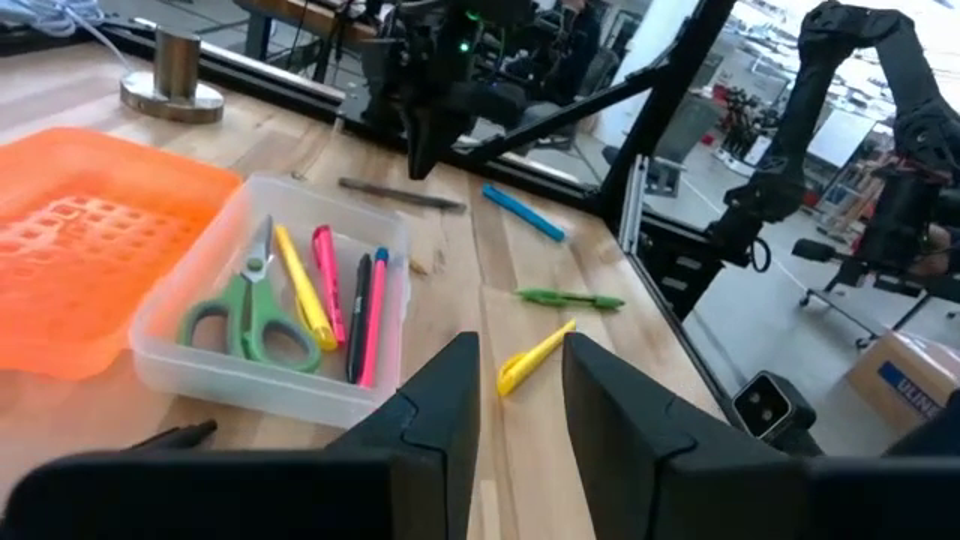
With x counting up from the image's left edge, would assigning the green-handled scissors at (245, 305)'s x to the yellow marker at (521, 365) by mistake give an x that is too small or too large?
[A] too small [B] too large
A
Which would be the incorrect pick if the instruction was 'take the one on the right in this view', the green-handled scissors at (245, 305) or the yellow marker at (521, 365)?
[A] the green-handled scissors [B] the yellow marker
A
